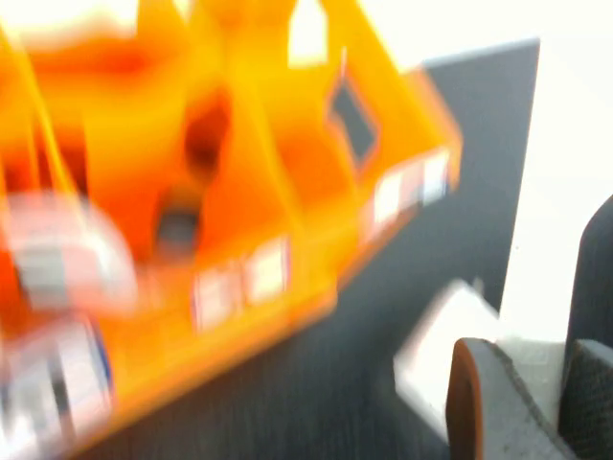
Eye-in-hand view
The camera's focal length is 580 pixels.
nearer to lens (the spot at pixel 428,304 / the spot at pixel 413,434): the spot at pixel 413,434
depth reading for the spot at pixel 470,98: 529 mm
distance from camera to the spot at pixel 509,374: 95 mm
